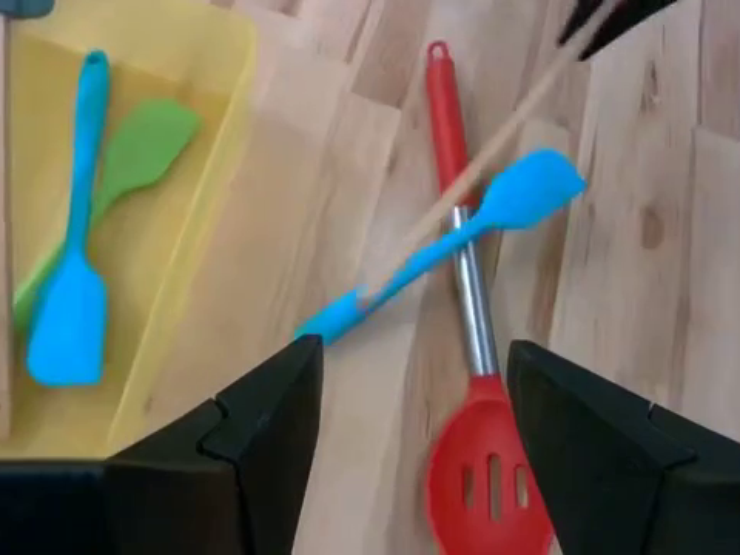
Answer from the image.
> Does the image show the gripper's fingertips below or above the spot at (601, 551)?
above
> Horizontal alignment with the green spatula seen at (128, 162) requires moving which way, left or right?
left
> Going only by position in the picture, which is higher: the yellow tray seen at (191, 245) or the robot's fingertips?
the yellow tray seen at (191, 245)
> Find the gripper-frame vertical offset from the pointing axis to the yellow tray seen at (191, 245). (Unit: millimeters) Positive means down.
27
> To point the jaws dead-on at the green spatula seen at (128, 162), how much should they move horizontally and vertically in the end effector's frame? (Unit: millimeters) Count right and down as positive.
(-159, -20)
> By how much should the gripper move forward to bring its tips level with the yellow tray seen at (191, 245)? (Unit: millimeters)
192
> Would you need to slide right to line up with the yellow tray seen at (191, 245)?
no
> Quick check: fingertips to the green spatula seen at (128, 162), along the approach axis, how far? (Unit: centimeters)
21.2
